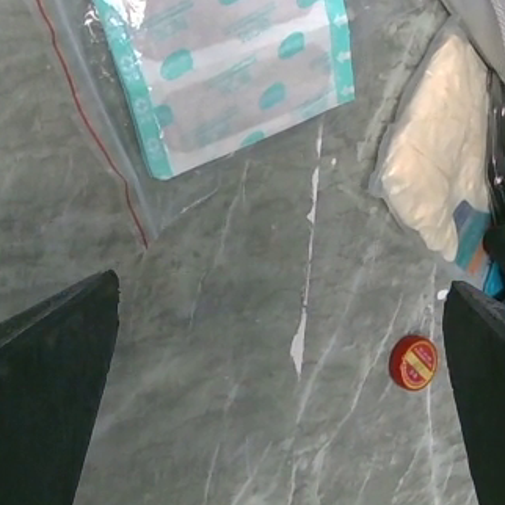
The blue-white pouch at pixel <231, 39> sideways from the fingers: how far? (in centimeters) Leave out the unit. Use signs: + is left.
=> 2.0
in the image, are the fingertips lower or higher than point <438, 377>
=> higher
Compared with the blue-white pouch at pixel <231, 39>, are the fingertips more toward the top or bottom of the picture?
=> bottom
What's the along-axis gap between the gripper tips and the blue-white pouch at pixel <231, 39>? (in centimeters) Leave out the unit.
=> 9.6
